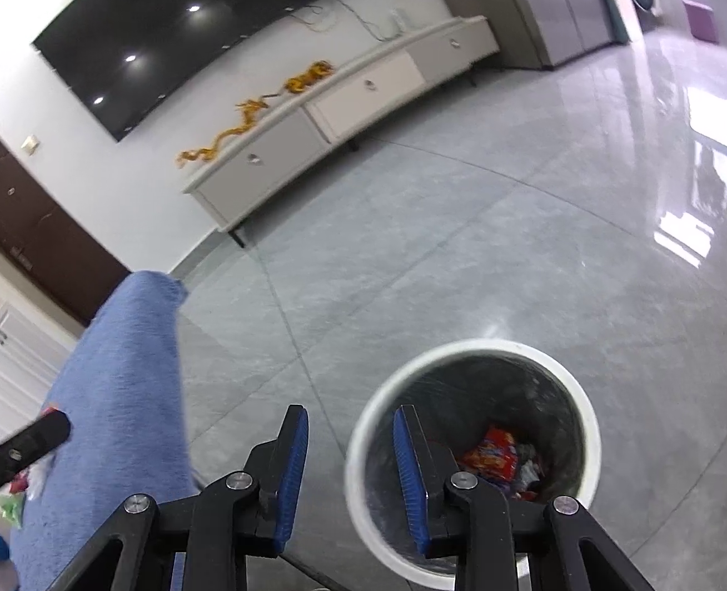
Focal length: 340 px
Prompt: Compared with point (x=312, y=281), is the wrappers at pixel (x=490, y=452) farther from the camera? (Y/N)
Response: N

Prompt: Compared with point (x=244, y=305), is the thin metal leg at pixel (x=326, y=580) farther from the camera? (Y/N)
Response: N

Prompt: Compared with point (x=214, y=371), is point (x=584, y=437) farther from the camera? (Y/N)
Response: N

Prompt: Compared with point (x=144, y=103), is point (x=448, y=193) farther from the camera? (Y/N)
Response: N

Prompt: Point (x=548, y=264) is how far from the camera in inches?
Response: About 26.4 in

